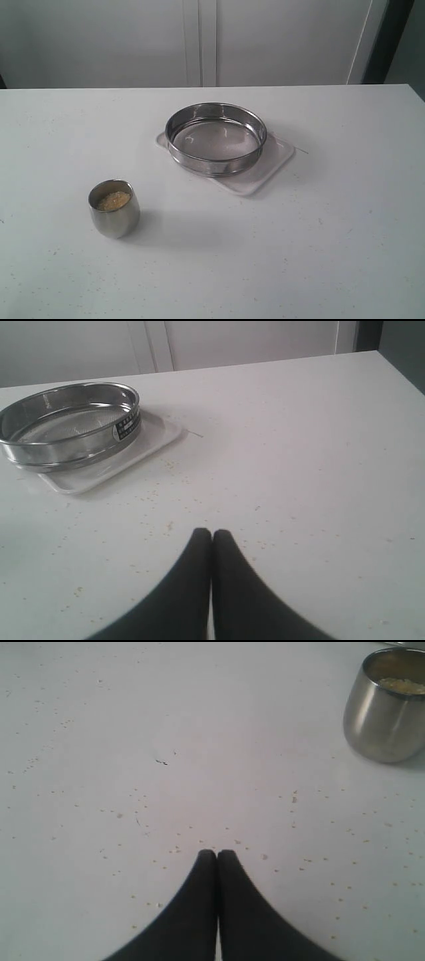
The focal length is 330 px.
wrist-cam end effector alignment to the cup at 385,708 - 127 millimetres to the right, 40 millimetres up
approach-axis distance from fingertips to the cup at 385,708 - 148 millimetres
